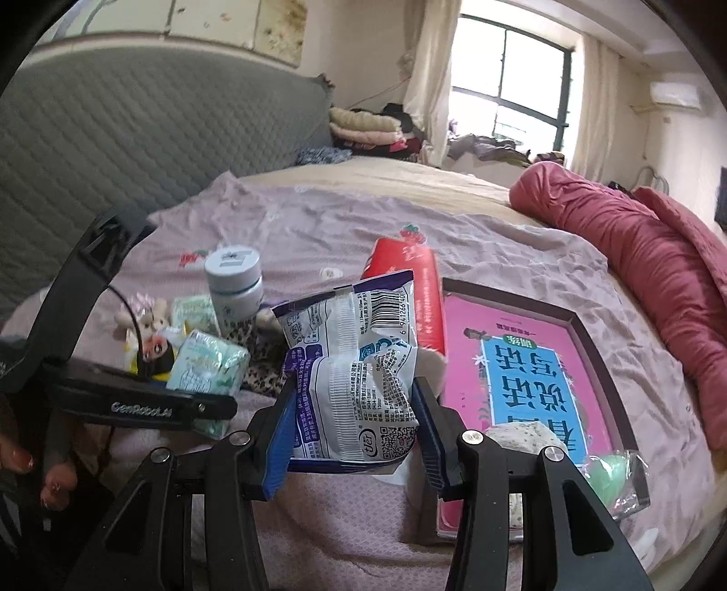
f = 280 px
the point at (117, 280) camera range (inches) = 13
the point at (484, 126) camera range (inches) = 105
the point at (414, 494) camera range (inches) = 7
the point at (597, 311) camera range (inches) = 14
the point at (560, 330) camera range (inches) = 13
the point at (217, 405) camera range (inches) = 6
